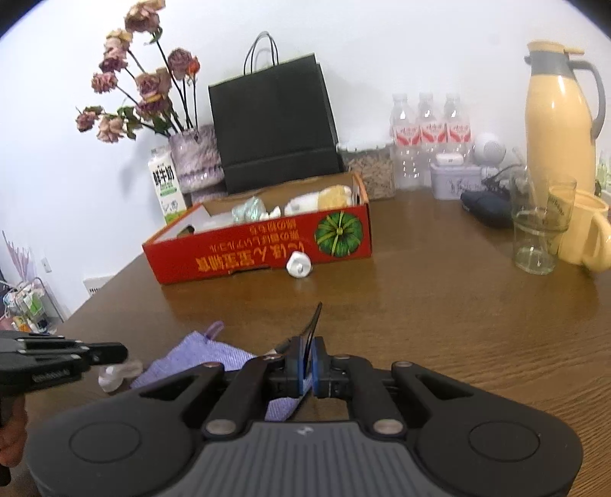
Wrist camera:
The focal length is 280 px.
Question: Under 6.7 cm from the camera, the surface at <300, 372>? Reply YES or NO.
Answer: NO

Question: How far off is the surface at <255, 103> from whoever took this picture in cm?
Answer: 49.9 cm

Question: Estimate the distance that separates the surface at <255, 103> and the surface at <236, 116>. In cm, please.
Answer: 5.1 cm

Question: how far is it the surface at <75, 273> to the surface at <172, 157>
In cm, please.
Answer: 97.5 cm

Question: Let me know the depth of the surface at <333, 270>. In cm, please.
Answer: 33.9 cm

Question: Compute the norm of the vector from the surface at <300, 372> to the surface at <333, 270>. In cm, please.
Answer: 25.0 cm

